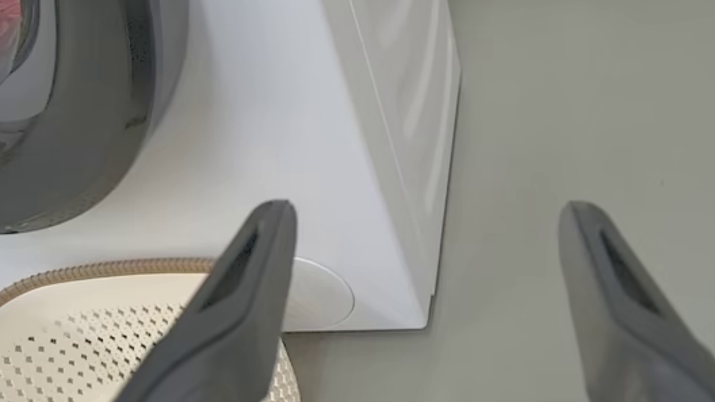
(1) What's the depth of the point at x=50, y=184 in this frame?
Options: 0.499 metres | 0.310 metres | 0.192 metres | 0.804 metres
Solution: 0.499 metres
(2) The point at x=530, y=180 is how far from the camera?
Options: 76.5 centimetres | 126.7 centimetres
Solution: 76.5 centimetres
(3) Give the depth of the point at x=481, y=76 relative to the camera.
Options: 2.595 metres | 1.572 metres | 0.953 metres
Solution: 0.953 metres
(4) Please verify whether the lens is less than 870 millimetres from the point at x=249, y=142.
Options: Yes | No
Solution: Yes
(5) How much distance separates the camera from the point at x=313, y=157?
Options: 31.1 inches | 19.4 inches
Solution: 19.4 inches
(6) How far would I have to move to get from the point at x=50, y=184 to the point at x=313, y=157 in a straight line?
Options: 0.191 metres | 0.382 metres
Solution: 0.191 metres
